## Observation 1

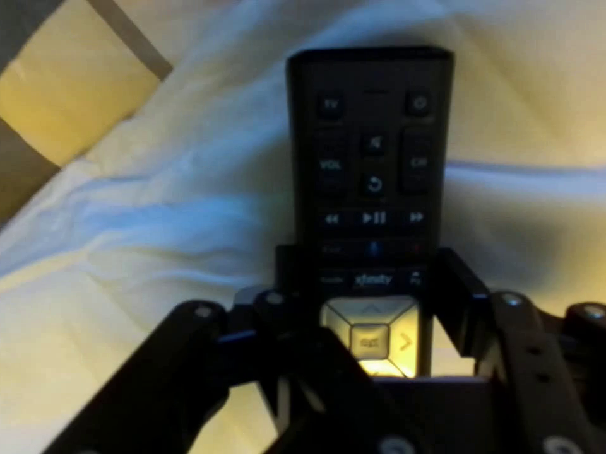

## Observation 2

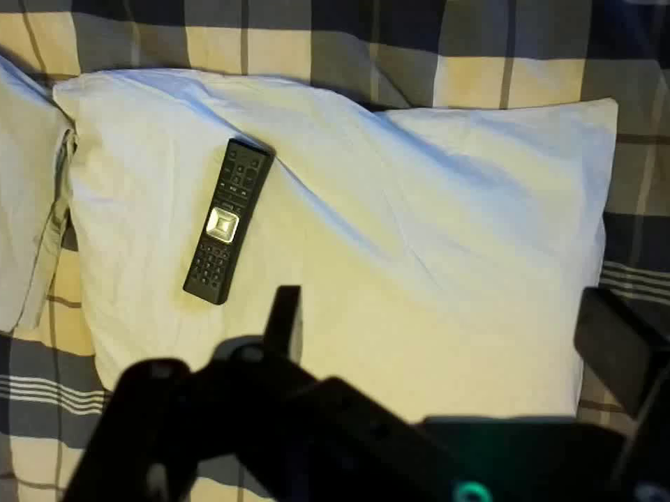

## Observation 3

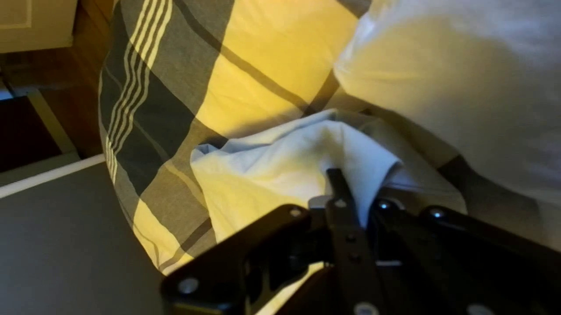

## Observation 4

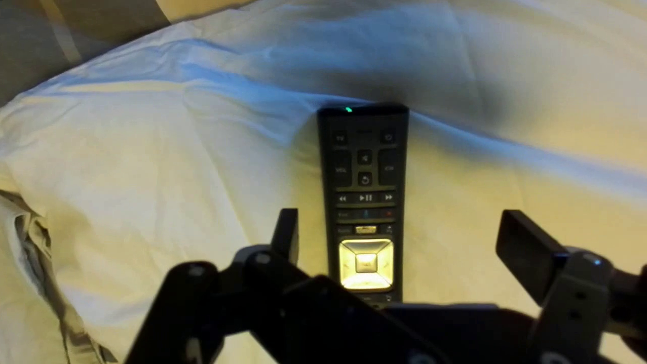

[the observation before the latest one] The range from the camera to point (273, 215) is 118 mm.
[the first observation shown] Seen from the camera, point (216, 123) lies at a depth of 187 mm.
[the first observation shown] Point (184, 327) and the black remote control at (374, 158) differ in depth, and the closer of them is point (184, 327).
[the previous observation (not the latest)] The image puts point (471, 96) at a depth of 106 mm.
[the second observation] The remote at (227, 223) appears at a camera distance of 566 mm.
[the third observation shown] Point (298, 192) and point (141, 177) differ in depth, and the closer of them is point (298, 192).
